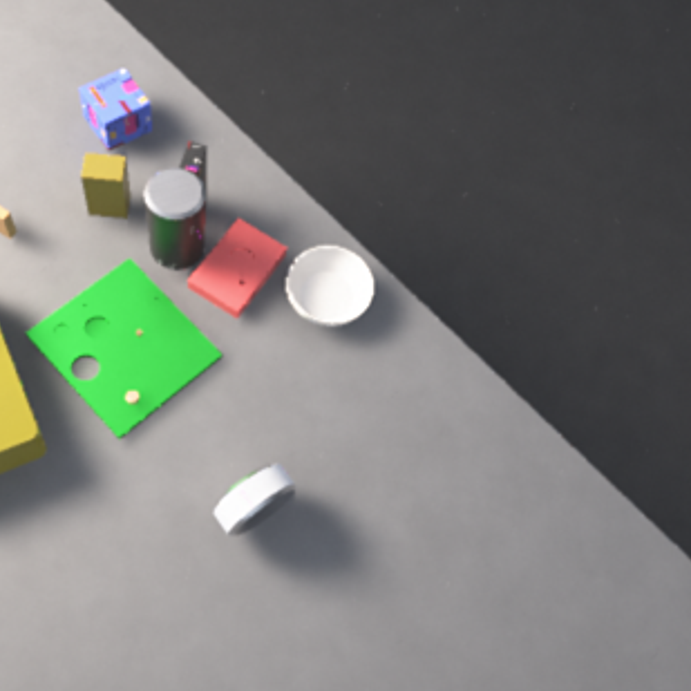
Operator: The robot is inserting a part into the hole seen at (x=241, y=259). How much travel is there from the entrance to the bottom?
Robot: 0.4 cm
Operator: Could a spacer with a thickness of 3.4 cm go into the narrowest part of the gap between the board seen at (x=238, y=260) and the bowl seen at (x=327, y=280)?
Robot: nope
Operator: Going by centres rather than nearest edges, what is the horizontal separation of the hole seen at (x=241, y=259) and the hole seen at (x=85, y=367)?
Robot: 22.2 cm
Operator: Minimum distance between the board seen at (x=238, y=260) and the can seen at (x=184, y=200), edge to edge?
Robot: 0.9 cm
